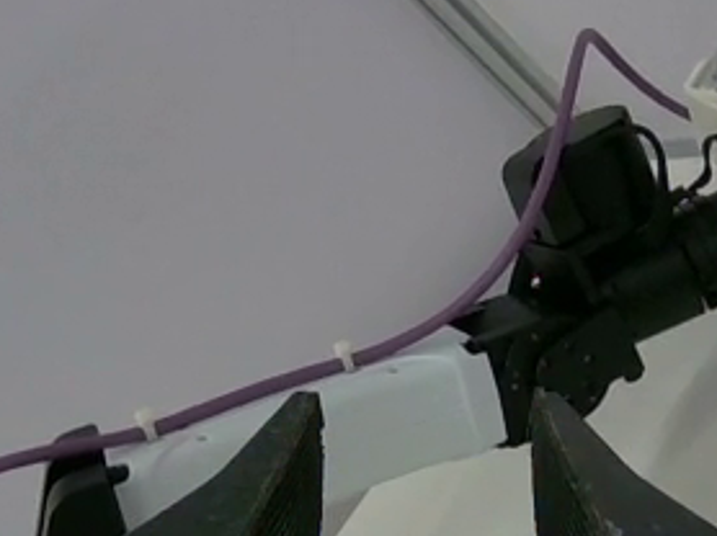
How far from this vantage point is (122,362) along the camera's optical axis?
0.802 metres

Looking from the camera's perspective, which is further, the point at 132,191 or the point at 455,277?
the point at 455,277

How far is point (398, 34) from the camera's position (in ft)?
2.825

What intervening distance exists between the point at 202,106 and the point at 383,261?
19.9 cm

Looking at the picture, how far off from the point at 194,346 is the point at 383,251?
17.8cm

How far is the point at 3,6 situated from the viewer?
75.4 cm

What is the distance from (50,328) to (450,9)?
41.5cm

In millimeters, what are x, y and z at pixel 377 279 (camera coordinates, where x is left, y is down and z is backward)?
(-18, 10, -871)

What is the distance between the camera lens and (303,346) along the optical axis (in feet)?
2.796

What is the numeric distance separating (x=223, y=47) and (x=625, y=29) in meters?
0.314

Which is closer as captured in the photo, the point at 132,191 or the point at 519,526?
the point at 519,526

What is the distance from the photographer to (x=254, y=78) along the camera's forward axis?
0.822m

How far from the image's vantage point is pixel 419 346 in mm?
496

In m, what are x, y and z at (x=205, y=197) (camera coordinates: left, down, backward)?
(0.120, -0.056, -0.815)

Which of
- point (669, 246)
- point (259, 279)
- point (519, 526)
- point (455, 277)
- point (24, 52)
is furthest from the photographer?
point (455, 277)

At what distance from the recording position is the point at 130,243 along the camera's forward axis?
0.798m

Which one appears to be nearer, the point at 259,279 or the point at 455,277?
the point at 259,279

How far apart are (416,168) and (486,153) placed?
0.227 feet

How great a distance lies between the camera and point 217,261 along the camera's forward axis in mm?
823

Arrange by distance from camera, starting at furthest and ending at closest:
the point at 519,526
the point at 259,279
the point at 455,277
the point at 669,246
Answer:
the point at 455,277 > the point at 259,279 > the point at 519,526 > the point at 669,246

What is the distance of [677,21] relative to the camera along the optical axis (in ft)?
2.263

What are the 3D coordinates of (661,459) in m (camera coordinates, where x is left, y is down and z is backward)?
(-0.174, 0.110, -0.564)

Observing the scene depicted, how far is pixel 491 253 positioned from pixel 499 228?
0.025 metres
